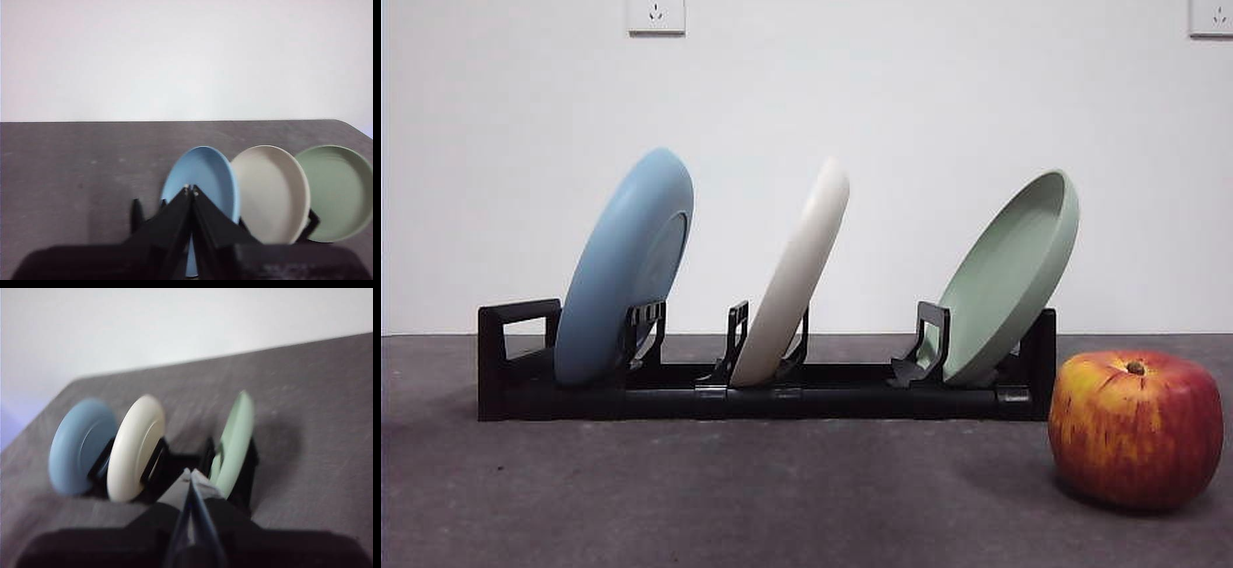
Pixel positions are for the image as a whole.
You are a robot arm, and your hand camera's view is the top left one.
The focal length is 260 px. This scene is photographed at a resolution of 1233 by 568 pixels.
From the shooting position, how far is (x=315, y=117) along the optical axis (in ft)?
3.52

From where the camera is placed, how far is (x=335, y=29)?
85.9 centimetres

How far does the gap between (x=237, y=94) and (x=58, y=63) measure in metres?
0.54

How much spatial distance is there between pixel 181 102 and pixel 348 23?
602 millimetres

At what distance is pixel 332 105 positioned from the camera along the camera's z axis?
106.1cm

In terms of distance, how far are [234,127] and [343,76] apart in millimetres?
462

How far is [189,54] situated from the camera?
2.501ft

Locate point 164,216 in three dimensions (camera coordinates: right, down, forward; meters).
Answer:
(-0.010, 0.028, 0.096)

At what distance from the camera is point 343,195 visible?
21.64 inches

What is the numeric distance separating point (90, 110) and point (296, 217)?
24.01 inches

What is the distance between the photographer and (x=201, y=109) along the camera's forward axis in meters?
0.89

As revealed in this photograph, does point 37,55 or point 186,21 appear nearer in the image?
point 37,55

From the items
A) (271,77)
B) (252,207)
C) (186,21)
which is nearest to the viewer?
(252,207)

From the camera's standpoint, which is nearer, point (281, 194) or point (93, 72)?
point (281, 194)

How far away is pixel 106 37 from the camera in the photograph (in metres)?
0.67

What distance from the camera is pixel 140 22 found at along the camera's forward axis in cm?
67.6

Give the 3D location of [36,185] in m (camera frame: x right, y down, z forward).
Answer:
(-0.314, 0.092, 0.540)
